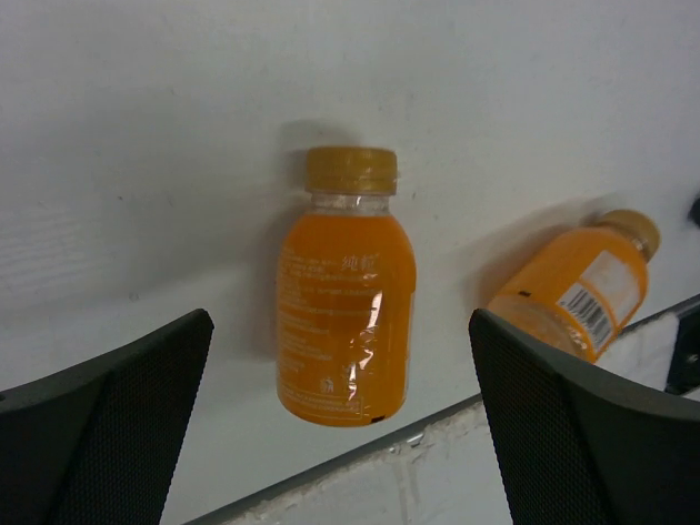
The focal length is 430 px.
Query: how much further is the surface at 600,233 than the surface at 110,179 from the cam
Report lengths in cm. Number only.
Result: 7.6
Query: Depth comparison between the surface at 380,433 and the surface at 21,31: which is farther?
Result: surface at 380,433
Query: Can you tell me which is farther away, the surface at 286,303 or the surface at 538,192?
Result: surface at 538,192
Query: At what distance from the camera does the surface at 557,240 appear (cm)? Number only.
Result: 26.3
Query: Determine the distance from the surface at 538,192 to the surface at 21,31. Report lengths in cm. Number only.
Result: 25.7
